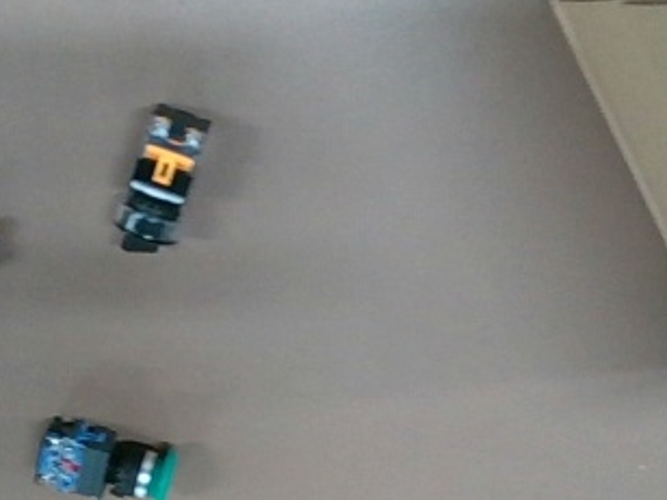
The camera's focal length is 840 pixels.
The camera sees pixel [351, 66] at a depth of 44.4cm.
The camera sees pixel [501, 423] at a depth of 50.7cm.
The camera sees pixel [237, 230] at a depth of 46.3cm.
